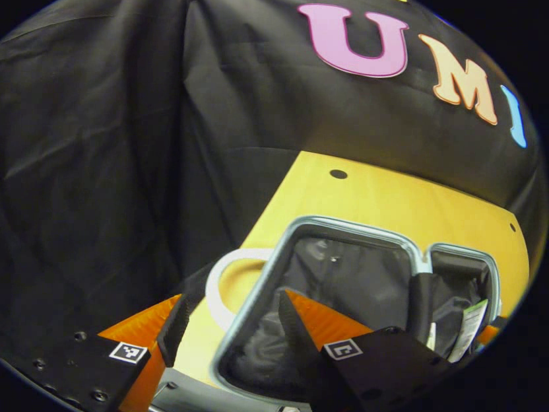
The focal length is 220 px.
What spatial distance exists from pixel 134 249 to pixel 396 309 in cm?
59.7

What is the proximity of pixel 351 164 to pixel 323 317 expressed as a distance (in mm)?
640

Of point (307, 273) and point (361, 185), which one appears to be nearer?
point (307, 273)

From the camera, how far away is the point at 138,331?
0.231ft

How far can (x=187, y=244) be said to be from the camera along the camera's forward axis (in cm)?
75.3

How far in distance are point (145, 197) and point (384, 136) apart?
728mm

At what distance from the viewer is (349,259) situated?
0.30 meters

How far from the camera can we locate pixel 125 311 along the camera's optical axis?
448mm

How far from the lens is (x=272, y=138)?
0.71 m

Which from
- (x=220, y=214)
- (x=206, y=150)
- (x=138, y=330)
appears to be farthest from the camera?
(x=220, y=214)

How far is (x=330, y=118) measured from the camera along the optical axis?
593mm

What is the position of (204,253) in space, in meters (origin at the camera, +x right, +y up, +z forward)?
(-0.299, -0.238, 0.855)

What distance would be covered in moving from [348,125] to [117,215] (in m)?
0.70

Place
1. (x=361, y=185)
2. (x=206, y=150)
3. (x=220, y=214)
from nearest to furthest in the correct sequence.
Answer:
(x=361, y=185) < (x=206, y=150) < (x=220, y=214)

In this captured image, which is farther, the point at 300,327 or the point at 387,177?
the point at 387,177

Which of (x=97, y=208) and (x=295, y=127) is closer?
(x=97, y=208)

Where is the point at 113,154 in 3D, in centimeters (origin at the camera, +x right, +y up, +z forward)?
(-33.7, 13.1, 34.1)

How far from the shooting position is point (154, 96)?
0.41m

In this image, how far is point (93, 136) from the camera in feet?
0.92

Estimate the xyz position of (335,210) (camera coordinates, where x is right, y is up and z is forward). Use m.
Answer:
(0.139, -0.012, 0.463)

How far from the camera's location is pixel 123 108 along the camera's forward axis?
32.4 centimetres

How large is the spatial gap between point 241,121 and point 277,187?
0.32 metres

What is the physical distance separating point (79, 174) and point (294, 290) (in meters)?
0.45
